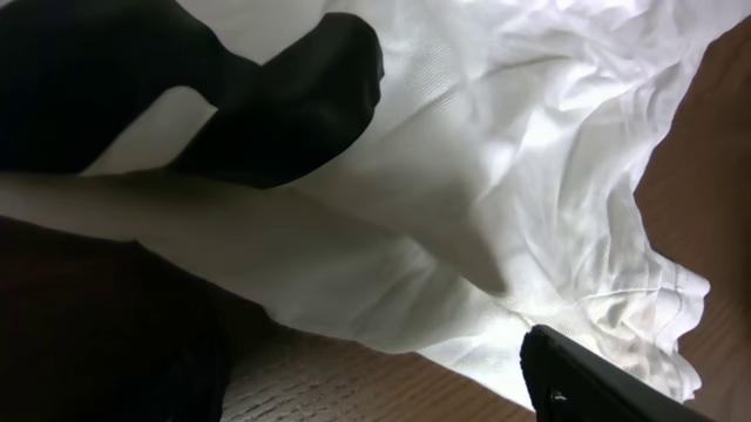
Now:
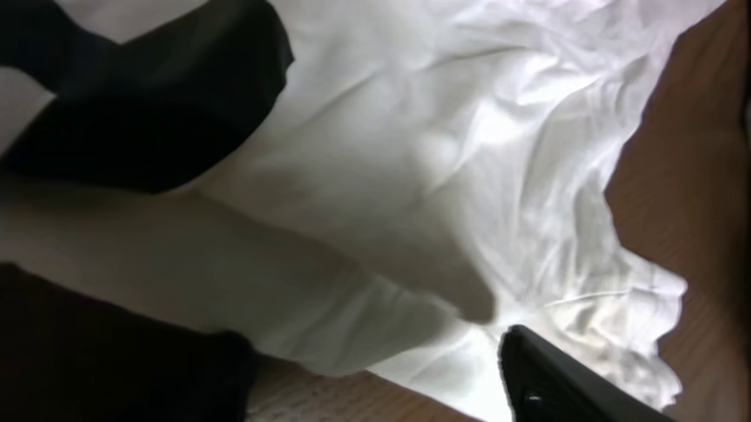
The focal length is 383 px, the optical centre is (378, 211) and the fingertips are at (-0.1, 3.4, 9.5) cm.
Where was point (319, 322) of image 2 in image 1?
[374, 306]
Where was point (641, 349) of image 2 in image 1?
[664, 346]
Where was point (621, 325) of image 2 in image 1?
[649, 320]
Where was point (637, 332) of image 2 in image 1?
[662, 329]
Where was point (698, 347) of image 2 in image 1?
[718, 348]
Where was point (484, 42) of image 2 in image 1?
[529, 51]
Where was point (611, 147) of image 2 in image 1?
[643, 150]
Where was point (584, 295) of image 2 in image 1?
[616, 291]
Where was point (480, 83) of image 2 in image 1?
[532, 93]
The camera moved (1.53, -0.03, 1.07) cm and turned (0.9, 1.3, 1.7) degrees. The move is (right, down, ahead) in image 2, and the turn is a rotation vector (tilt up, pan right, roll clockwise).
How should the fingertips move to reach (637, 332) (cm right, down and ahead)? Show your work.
Same point in image 1: (662, 329)
Lens distortion: small, but the parallax is too slight for a reliable depth
Depth by eye ≈ 18.0 cm
Right of the camera ≈ 12.3 cm
Down from the camera ≈ 5.8 cm
Offset = (right, down, depth) - fingertips = (12.3, 5.8, 18.0) - (-0.1, 3.4, 9.5) = (12.4, 2.4, 8.5) cm
Between the fingers? no
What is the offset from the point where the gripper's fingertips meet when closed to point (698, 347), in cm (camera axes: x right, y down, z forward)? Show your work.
Same point in image 1: (718, 348)
Lens distortion: small
With the camera's turn undone = (718, 348) rotated by (-0.9, -1.3, -1.7) degrees = (708, 342)
Parallax in x = 708 - 698 = 10 px
Pixels from centre = 708 - 378 = 330 px
Depth = (focal length · move right - pixels from centre · move ahead) / parallax = (383 · 1.53 - 330 · 1.07) / 10 = (585.99 - 353.1) / 10 = 232.89 / 10 = 23.3 cm
Right of the camera ≈ 19.8 cm
Down from the camera ≈ 8.4 cm
Offset = (right, down, depth) - fingertips = (19.8, 8.4, 23.3) - (-0.1, 3.4, 9.5) = (19.9, 5.0, 13.8) cm
Between the fingers? no
